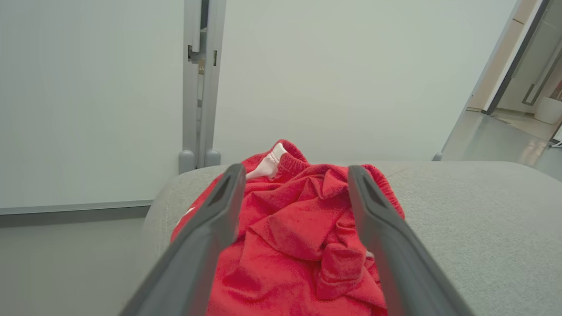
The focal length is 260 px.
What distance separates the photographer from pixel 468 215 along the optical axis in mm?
433

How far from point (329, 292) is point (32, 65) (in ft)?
2.263

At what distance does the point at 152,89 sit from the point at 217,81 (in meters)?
0.152

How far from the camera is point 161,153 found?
0.696 meters

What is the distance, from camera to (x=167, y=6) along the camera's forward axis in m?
0.530

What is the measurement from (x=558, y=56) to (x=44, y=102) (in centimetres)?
457.8

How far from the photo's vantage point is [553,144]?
2.405 m

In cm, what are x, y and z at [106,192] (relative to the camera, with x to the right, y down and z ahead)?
(-47.2, 9.3, 70.0)

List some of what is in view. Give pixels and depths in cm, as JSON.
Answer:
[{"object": "red clothing", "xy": [292, 245], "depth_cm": 20.0}]

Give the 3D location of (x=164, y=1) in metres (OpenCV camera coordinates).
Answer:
(-0.242, -0.327, 0.523)

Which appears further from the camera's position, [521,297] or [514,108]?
[514,108]

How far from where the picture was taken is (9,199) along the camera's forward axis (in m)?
0.625

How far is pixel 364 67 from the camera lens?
0.748 meters

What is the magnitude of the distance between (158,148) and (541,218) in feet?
2.859

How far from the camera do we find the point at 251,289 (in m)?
0.183

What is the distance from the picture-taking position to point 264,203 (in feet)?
0.749

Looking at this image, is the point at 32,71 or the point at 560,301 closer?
the point at 560,301

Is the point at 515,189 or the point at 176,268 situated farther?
the point at 515,189
